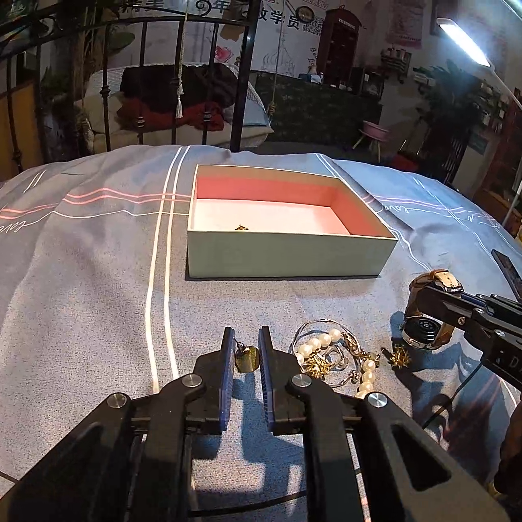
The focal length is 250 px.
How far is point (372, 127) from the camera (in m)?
2.246
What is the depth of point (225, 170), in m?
0.287
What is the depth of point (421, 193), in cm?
47.1
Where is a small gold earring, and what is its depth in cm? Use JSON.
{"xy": [247, 358], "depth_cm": 11.6}
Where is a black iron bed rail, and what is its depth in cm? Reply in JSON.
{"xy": [240, 80], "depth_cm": 66.0}
